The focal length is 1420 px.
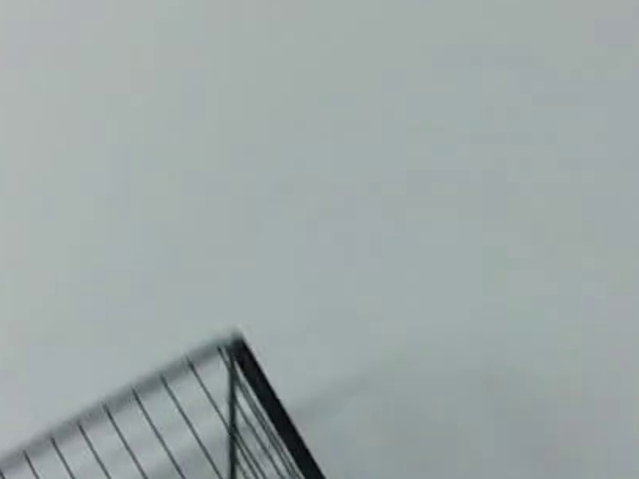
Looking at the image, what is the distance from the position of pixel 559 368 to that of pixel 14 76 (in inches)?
9.67

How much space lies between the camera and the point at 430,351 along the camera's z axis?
57.8 centimetres

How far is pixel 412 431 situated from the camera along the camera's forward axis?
23.08 inches

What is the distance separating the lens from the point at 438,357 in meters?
0.578

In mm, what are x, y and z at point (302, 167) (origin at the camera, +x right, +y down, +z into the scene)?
(-7, -29, 571)

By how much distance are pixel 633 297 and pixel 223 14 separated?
0.195 m

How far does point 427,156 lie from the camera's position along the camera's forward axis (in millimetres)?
562

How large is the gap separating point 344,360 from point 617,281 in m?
0.116

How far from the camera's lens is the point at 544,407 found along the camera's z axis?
57.5 centimetres

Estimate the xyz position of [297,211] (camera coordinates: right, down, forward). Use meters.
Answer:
(-0.009, -0.011, 0.575)

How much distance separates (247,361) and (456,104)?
12.9 cm

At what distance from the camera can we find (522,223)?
22.10 inches

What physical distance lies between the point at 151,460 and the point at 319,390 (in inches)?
3.11

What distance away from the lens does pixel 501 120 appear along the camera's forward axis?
1.818ft

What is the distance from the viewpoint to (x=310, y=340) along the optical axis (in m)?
0.585

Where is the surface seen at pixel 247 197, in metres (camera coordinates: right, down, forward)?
(-0.029, -0.017, 0.577)

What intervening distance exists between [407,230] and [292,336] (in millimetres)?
66

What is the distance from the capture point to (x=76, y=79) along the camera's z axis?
22.81 inches
